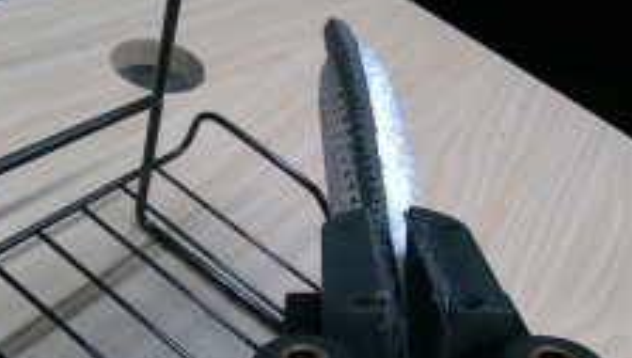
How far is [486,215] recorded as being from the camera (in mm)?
335

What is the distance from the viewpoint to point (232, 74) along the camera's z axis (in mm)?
357

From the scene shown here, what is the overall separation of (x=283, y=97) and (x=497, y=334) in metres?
0.290

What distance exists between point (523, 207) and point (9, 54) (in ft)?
0.932

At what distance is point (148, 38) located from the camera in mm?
357

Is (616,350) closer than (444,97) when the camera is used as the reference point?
Yes

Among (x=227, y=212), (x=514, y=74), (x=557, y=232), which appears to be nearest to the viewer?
(x=227, y=212)

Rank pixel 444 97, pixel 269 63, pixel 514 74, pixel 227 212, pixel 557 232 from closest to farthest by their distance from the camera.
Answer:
pixel 227 212, pixel 557 232, pixel 269 63, pixel 444 97, pixel 514 74

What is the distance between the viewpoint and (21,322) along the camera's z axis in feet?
0.682

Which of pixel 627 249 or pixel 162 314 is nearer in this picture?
pixel 162 314

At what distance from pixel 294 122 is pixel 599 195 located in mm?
204

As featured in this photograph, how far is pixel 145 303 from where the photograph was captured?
22.8 centimetres

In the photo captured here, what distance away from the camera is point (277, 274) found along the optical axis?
10.10 inches

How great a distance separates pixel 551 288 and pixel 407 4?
0.285m

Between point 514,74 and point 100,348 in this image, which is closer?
point 100,348

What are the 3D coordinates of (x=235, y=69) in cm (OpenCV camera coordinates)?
(-4.6, -6.3, 36.1)

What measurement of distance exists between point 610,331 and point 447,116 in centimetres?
16.6

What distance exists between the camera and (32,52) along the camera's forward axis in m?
0.315

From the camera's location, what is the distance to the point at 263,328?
0.774 ft

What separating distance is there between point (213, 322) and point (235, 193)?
74 millimetres

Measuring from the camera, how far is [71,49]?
32.7 cm

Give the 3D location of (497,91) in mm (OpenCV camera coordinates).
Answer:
(133, -63, 447)

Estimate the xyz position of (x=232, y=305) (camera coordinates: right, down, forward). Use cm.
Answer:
(-3.2, 5.0, 23.9)
